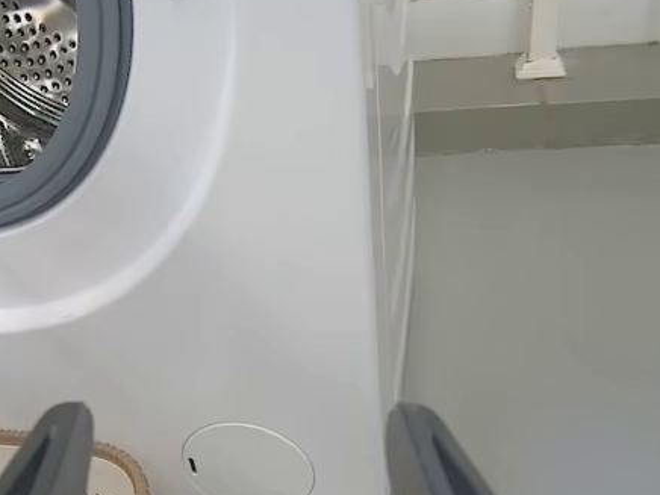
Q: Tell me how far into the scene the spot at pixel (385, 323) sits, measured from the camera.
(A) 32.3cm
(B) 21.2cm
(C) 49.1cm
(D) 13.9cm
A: (C) 49.1cm
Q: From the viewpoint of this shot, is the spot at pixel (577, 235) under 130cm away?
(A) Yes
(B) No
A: (A) Yes
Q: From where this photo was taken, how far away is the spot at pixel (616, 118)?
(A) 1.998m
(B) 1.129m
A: (B) 1.129m
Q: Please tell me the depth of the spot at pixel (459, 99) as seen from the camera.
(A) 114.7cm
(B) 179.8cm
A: (A) 114.7cm
